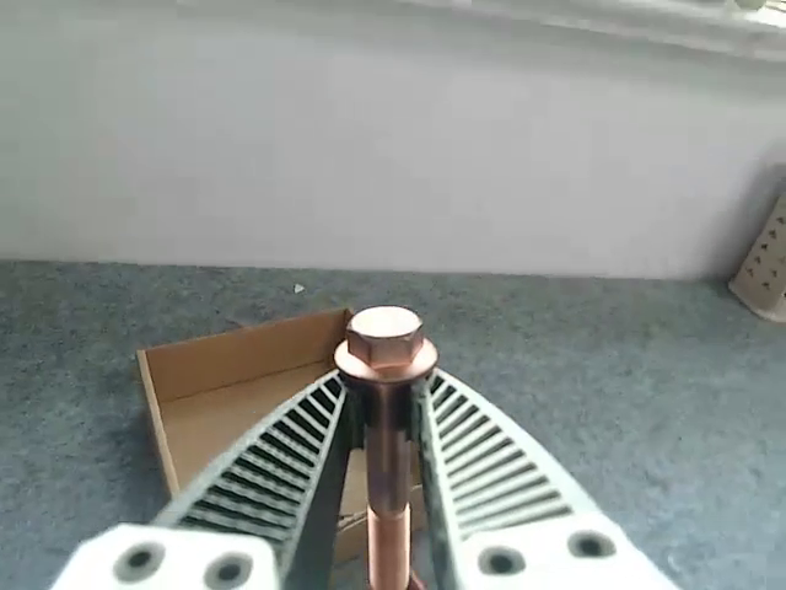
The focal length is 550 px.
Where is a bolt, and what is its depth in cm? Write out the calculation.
Pixel: (383, 350)
Opposite edges: (346, 342), (422, 333)
Size in the image = √((422 - 346)² + (342 - 333)²) = 77 px
Actual size ≈ 1.7 cm
Depth = focal length × actual size / size in the image = 550 × 1.7 / 77 = 12.1 cm
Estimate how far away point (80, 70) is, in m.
0.396
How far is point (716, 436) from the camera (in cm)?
44.9
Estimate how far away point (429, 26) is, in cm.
43.0
